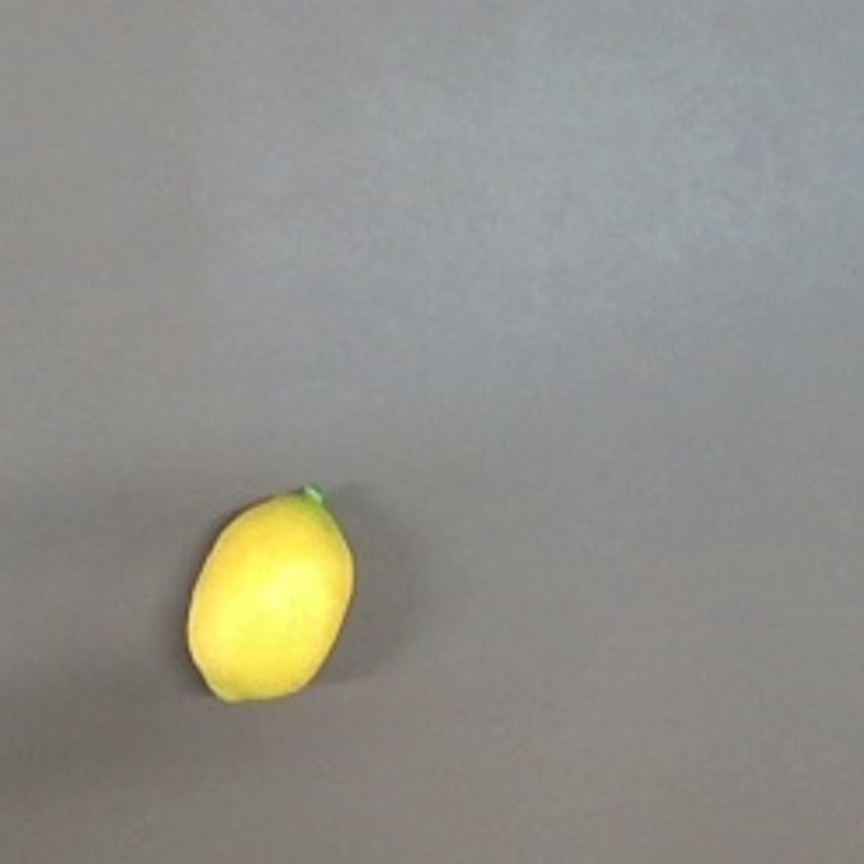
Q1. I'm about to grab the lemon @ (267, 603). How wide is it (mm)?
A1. 58

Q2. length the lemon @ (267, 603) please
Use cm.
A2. 9.0

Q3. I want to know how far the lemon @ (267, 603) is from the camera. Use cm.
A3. 52.6

